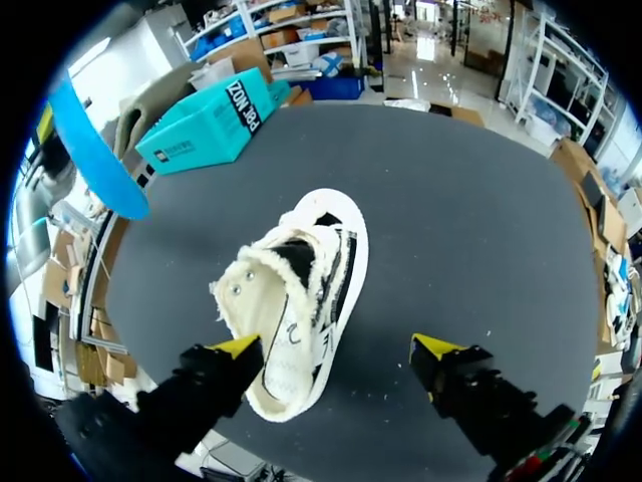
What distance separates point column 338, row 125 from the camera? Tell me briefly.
14.9 in or so.
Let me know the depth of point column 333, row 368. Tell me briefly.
About 8.3 in.
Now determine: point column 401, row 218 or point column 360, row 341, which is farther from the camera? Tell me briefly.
Farther: point column 401, row 218
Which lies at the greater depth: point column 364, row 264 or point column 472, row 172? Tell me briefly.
That would be point column 472, row 172.
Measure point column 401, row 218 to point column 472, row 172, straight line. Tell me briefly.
Roughly 7.0 in in a straight line.
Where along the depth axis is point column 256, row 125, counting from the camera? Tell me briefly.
Maybe 16.1 in.
